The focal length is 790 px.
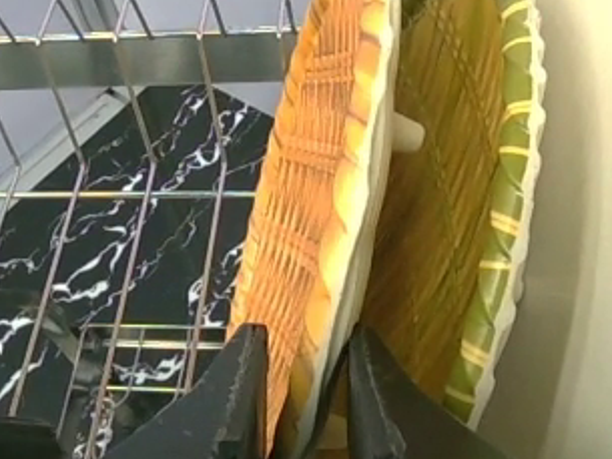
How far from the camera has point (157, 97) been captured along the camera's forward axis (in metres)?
0.824

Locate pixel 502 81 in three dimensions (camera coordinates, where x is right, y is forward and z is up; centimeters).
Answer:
(3.5, 13.9, 2.6)

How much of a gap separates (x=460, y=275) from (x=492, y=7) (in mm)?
66

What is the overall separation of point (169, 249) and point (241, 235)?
0.066 m

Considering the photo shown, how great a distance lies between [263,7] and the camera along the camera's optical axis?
65.8 cm

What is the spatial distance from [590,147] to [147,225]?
63.3cm

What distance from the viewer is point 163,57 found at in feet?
1.026

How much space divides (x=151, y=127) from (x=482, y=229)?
0.700 metres

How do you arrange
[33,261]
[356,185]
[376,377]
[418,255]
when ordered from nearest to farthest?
[376,377]
[356,185]
[418,255]
[33,261]

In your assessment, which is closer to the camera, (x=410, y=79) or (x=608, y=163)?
(x=608, y=163)

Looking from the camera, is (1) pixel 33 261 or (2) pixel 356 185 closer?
(2) pixel 356 185

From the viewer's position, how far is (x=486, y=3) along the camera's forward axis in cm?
17.5

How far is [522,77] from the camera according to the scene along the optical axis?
13.5 cm

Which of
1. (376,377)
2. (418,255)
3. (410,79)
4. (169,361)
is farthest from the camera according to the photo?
(169,361)

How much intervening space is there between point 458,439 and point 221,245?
2.040ft

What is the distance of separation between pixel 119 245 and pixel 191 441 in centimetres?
64.7

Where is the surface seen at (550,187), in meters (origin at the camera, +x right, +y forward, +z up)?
(0.042, 0.133, 0.007)

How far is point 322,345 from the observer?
0.426ft

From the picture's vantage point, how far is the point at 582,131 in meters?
0.127

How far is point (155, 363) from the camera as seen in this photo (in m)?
0.643

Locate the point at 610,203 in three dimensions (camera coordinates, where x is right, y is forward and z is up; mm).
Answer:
(44, 114, 4)

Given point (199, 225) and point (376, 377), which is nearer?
point (376, 377)

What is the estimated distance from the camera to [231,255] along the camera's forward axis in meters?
0.696
